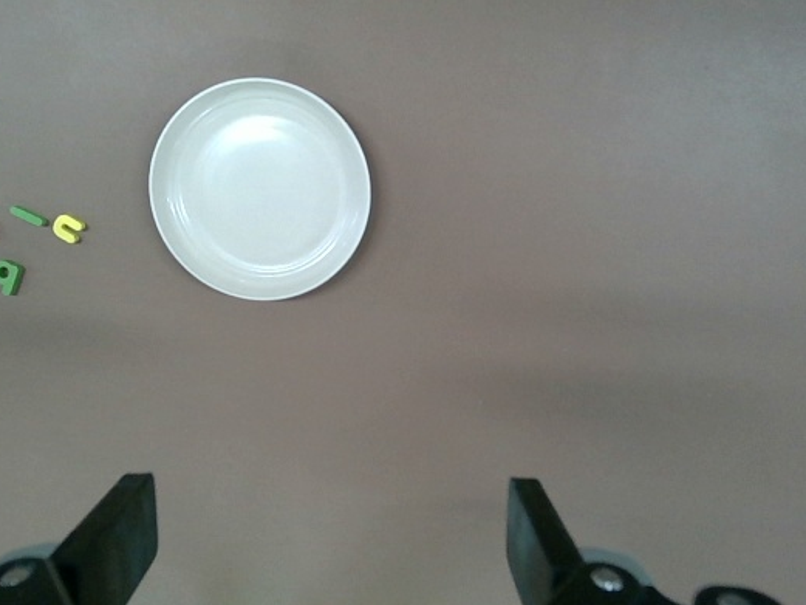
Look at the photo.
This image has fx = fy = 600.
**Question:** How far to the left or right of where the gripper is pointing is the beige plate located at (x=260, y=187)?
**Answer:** Left 9.3 cm.

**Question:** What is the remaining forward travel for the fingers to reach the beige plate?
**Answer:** 40.6 cm.

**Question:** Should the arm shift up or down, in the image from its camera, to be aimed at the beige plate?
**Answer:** Up.

